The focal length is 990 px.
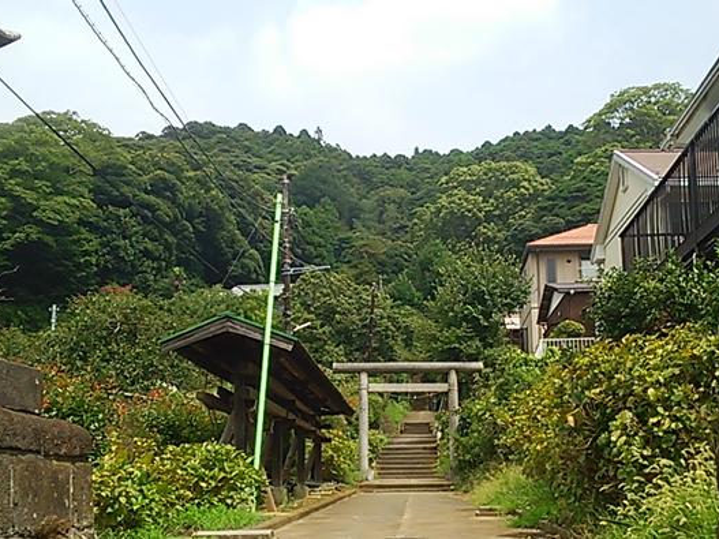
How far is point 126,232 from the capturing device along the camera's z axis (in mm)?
45902

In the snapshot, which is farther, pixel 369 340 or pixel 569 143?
pixel 569 143

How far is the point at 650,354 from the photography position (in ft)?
26.5

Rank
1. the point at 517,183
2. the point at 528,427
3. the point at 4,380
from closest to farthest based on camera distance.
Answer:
the point at 4,380, the point at 528,427, the point at 517,183

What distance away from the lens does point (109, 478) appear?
30.5ft

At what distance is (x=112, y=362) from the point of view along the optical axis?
27.1 meters

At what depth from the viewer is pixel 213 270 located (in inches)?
1994

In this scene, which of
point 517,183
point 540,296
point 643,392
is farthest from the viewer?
point 517,183

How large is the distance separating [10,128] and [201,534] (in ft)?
132

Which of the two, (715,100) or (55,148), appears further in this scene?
(55,148)

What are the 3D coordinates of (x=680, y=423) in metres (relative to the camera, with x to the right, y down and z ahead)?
(2.45, 1.18, 7.43)

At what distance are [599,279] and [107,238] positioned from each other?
34537mm

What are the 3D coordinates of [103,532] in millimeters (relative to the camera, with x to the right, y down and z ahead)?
(-2322, 2393, 9212)

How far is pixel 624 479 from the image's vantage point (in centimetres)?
773

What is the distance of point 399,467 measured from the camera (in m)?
31.6

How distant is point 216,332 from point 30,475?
32.9 feet

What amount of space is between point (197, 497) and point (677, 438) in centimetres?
704

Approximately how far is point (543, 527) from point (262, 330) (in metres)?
5.24

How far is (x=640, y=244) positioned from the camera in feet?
54.3

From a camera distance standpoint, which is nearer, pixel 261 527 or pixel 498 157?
pixel 261 527

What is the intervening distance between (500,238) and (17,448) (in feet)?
188

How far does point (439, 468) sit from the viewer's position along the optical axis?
1145 inches

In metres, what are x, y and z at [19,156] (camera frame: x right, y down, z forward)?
(-14.89, -4.98, 44.84)
